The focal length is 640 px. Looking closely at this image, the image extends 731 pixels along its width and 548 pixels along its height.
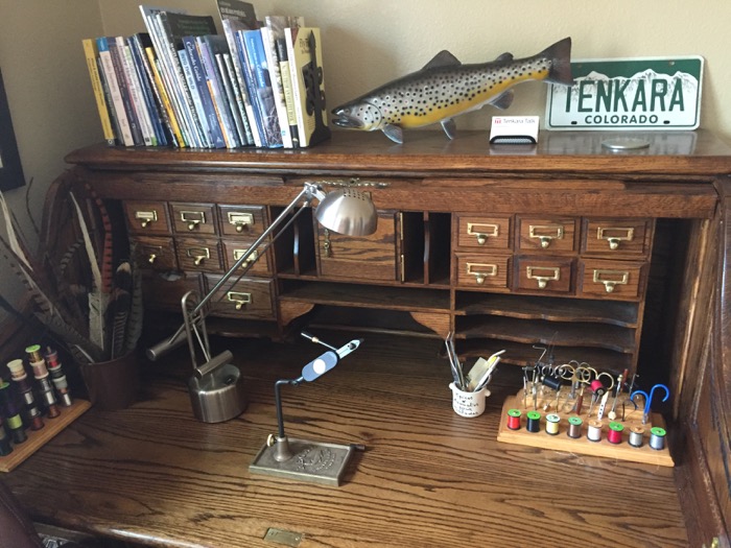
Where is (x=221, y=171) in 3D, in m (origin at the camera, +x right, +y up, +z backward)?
(-0.30, 0.21, -1.33)

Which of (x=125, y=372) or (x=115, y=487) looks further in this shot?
(x=125, y=372)

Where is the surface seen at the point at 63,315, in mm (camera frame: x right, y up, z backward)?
(-606, -84, -1287)

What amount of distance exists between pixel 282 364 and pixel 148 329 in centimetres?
37

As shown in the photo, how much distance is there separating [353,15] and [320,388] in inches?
33.7

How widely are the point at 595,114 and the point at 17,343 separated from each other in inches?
51.8

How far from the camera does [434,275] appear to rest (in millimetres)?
1315

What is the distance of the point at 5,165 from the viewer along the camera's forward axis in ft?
4.59

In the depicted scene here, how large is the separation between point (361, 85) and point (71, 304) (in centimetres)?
82

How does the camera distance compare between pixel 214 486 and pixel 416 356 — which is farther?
pixel 416 356

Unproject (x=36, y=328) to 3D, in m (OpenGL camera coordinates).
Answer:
(-0.69, -0.11, -1.35)

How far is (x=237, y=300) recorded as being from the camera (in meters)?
1.42

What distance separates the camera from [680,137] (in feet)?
4.19

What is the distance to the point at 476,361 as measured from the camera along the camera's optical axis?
1.41 meters

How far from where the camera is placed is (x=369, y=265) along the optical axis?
1.30 m

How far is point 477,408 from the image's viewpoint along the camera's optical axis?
1.25m

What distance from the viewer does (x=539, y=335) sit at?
4.18ft

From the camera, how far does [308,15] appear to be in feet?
4.98

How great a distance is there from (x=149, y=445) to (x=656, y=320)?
1106mm

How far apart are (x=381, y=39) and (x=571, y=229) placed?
0.66 meters

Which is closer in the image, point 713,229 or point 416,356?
point 713,229
